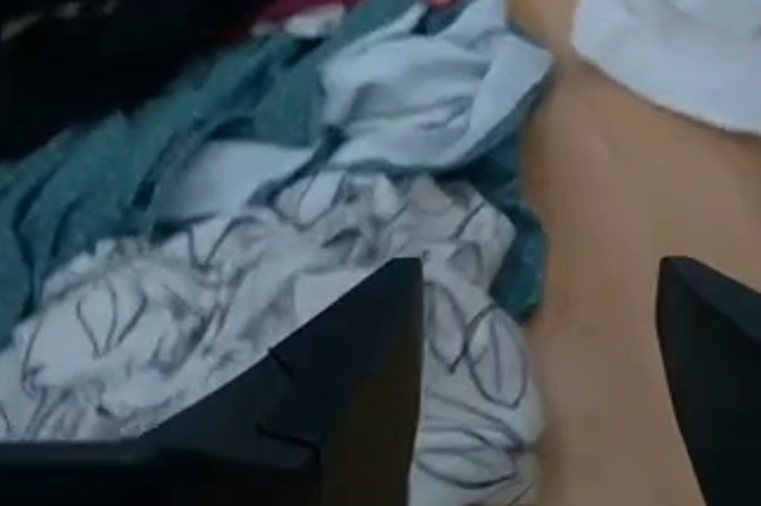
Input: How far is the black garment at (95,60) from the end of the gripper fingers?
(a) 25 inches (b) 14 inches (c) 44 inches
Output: b
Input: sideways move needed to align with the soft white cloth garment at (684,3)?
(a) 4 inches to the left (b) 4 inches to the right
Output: b
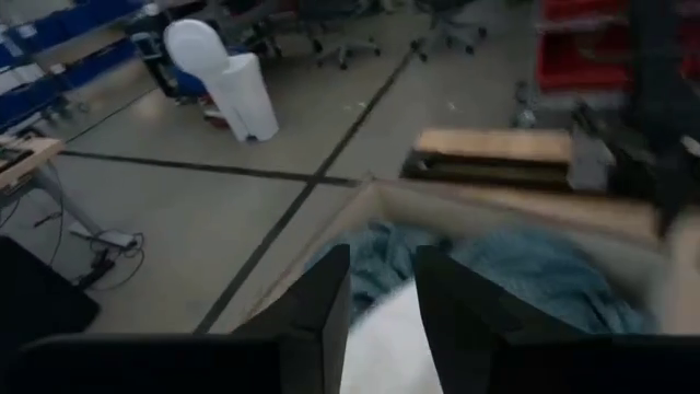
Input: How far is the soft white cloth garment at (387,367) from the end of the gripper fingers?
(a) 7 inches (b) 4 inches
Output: a
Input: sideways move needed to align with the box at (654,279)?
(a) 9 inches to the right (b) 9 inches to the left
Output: a
